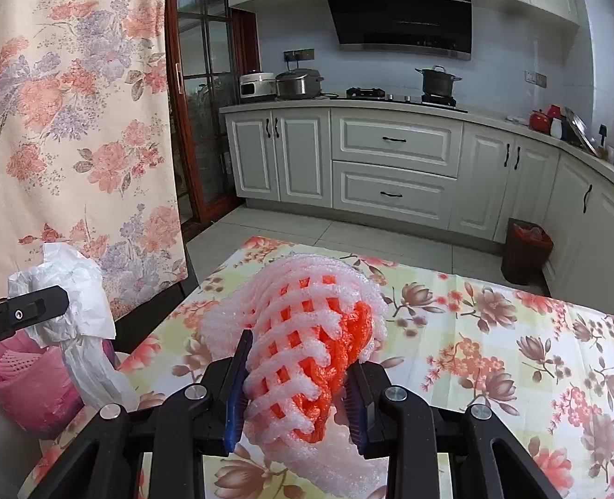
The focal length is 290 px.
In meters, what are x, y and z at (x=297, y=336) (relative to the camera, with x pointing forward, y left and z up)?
(0.095, 0.003, -0.030)

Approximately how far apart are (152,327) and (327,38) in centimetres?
214.3

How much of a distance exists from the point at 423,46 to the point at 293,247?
180.5 cm

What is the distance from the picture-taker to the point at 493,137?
1.180m

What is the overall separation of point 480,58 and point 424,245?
1375 millimetres

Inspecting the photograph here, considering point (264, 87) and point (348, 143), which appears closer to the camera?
point (348, 143)

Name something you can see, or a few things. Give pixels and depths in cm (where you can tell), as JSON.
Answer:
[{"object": "foam net", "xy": [305, 348]}, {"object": "bag", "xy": [92, 303], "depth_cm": 15.1}]

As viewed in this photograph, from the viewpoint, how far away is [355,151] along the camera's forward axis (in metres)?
1.577

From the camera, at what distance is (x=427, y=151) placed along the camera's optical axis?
139.3cm

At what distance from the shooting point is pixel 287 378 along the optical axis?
3.34 inches

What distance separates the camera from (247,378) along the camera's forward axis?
0.291 feet

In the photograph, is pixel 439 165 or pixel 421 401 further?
pixel 439 165

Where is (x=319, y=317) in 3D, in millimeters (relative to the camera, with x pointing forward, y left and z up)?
(96, -4, -23)

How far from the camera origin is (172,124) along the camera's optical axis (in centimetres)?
166.9

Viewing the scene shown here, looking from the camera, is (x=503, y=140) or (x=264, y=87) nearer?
(x=503, y=140)

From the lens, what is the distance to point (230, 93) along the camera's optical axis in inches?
80.12

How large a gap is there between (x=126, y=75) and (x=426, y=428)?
0.740m

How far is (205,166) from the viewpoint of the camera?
77.56 inches
